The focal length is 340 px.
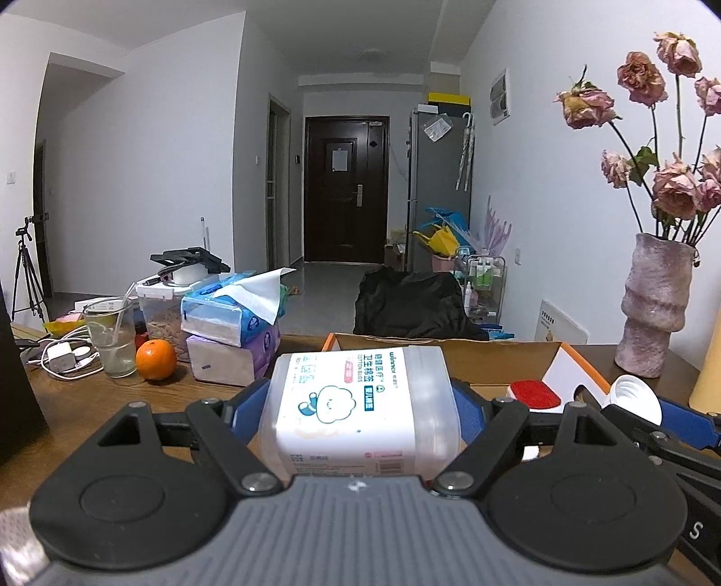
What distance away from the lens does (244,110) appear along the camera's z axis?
2.46 metres

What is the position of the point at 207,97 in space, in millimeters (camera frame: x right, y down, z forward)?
(-1258, -1687, 2225)

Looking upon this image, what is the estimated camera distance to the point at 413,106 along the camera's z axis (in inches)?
159.01

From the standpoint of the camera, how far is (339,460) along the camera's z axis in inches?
4.29

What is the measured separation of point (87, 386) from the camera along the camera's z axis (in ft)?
1.22

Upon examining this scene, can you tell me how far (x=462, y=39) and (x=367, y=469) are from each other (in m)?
3.42

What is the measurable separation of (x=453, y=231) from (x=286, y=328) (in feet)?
4.89

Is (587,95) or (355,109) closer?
(587,95)

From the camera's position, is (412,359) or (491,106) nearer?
(412,359)

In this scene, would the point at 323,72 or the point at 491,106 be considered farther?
the point at 323,72

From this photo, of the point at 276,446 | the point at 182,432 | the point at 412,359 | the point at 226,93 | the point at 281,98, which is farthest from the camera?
the point at 281,98

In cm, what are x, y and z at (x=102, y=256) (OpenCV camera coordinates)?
(-260.1, -44.3, 265.9)

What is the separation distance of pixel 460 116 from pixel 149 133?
2805 millimetres

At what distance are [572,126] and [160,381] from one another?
25.29 inches

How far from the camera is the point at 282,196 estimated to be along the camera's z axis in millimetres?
3850

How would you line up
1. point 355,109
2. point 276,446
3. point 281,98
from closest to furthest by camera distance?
point 276,446 < point 281,98 < point 355,109

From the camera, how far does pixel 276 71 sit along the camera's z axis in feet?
9.95

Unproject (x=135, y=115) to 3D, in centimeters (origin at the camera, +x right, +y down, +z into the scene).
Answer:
(-206.9, -171.2, 225.6)

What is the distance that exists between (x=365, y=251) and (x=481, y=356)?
440.2cm

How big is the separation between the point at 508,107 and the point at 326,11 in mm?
1886

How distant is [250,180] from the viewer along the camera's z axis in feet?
9.31

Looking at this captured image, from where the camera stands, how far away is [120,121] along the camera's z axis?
2.27 metres

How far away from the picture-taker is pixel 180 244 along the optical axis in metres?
2.60
